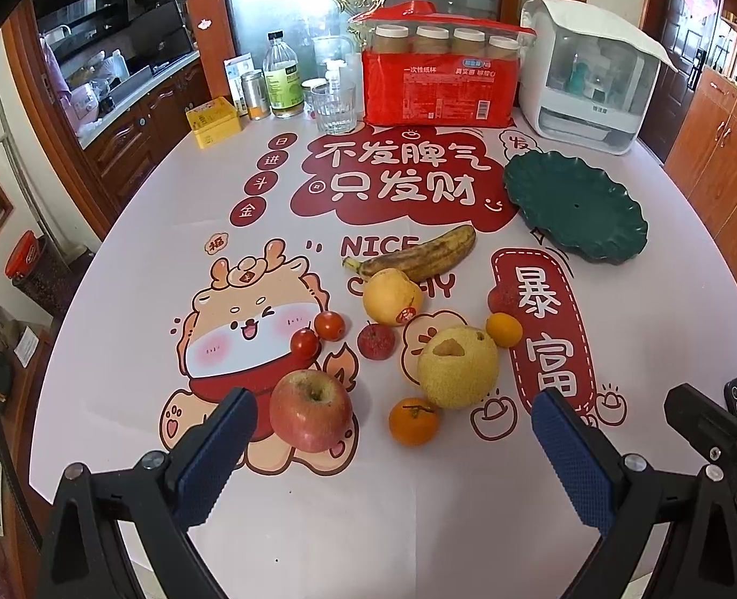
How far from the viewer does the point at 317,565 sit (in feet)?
0.671

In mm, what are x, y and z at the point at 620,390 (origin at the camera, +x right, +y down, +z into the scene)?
(262, 97, 262)

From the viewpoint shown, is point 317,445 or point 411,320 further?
point 411,320

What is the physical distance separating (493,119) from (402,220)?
0.338 m

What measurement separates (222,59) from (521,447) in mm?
899

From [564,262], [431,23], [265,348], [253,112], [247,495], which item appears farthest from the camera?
[253,112]

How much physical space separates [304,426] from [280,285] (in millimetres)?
180

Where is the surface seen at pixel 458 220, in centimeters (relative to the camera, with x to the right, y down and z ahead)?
(11.5, -10.2, 40.5)

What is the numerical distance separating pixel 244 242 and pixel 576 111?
0.606m

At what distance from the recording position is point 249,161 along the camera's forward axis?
52.5 centimetres

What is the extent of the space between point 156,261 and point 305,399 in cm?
33.5

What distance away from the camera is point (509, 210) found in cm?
41.4

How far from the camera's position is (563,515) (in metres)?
0.206

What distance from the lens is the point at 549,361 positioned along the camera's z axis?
0.290 metres

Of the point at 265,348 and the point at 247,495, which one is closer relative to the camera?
the point at 247,495

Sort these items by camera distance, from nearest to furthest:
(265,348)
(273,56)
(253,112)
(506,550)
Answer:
(506,550) < (265,348) < (273,56) < (253,112)

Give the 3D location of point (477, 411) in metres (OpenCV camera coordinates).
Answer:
(0.096, 0.101, 0.272)

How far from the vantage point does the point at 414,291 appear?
295 mm

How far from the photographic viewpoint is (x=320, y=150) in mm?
521

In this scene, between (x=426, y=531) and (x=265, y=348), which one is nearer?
(x=426, y=531)

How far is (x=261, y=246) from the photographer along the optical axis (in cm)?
40.0

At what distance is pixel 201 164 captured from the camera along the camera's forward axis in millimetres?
544

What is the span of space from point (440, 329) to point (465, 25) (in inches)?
20.06
